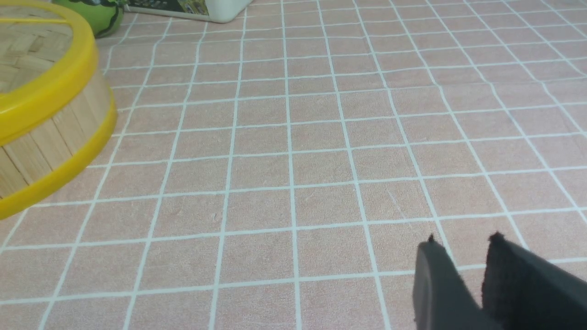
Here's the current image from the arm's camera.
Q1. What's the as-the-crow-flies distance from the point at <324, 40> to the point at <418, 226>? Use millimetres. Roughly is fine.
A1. 281

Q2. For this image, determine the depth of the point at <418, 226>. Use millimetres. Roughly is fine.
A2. 274

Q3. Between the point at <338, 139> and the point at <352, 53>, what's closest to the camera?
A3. point at <338, 139>

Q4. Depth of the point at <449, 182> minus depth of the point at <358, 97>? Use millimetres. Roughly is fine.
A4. -86

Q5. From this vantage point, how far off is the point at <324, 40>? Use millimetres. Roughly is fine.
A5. 478

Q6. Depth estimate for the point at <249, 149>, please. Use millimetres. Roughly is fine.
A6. 341

